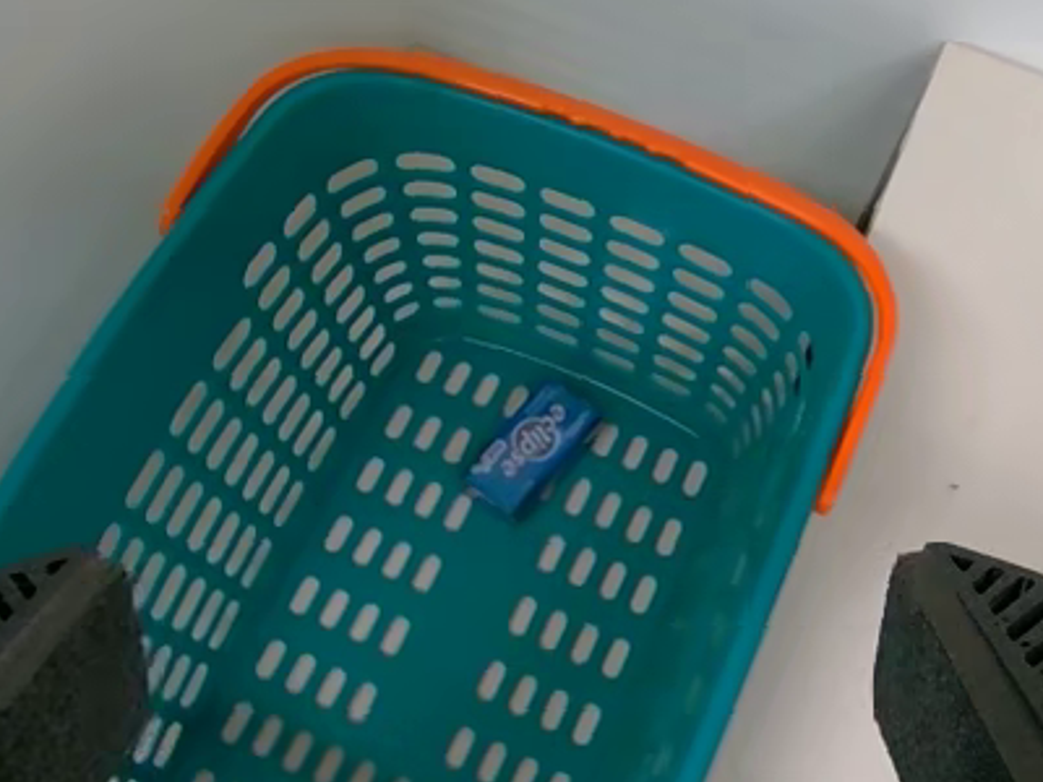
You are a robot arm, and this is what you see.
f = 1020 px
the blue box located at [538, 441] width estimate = 40 millimetres
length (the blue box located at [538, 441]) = 76 millimetres
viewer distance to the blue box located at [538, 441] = 550 millimetres
